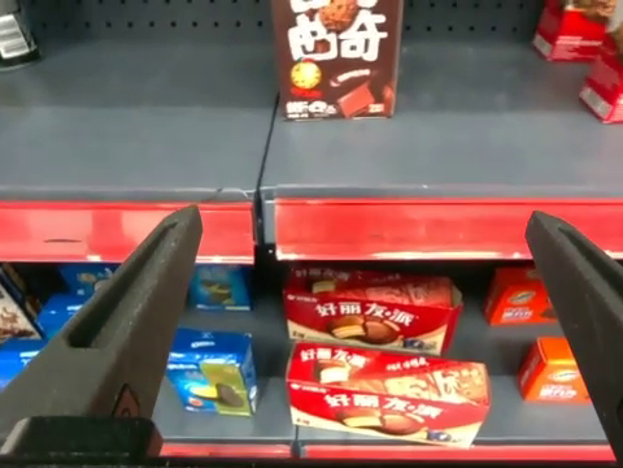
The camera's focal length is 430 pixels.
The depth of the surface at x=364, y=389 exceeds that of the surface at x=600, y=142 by 17.6 cm.
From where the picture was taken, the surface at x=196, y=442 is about 57.2 cm away.
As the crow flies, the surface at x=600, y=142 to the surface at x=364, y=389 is 35.0 cm.
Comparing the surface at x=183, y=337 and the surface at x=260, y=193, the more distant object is the surface at x=183, y=337.
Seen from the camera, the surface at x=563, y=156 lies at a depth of 30.6 cm.
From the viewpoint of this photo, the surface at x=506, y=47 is 47.6 cm away.
